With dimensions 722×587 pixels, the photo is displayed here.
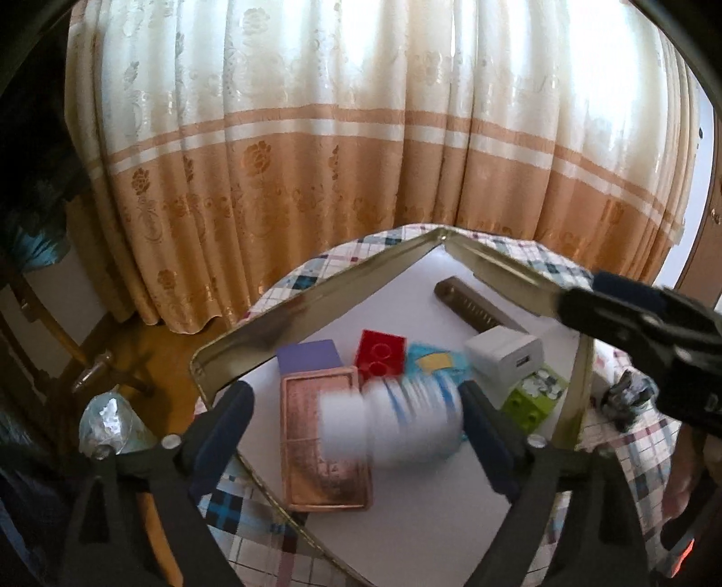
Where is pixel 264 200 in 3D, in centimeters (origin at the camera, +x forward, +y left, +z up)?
(59.2, 20.8, 25.4)

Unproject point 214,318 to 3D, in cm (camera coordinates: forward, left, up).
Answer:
(99.7, 54.9, -3.6)

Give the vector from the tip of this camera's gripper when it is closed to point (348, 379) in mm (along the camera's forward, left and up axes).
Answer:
(7, 2, -1)

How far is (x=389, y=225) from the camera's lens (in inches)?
22.79

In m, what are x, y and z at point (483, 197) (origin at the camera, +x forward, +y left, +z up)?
(0.487, -0.266, 0.227)

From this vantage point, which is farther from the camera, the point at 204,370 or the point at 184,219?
the point at 184,219

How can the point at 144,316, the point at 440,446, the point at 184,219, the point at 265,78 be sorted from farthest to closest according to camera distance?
the point at 144,316, the point at 184,219, the point at 265,78, the point at 440,446

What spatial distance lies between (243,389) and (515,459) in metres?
0.099

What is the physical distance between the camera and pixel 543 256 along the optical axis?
34.6 centimetres

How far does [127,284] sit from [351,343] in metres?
1.028

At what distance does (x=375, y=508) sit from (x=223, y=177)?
67.5 cm

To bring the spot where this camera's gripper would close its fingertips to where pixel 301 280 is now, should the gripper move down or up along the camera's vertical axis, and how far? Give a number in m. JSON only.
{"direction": "up", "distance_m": 0.063}

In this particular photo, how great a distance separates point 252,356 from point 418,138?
499mm

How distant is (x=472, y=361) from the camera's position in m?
0.168

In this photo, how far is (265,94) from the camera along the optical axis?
43.3cm

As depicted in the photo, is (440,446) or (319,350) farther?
(319,350)

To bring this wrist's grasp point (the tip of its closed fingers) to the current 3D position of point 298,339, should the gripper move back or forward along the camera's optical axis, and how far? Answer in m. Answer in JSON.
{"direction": "forward", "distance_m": 0.069}

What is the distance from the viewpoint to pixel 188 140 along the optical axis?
0.465 metres

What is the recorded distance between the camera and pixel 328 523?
0.110 meters

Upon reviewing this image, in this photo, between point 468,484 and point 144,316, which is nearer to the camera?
point 468,484

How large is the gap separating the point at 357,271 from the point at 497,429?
6.35 inches

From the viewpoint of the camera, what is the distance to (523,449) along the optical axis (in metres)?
0.066

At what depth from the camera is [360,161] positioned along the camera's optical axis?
53.4 centimetres

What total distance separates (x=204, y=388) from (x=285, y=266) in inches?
24.70

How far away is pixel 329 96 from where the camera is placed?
1.297 feet

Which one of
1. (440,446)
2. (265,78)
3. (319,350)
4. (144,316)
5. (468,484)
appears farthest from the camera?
(144,316)

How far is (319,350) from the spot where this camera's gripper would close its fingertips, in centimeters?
4.9
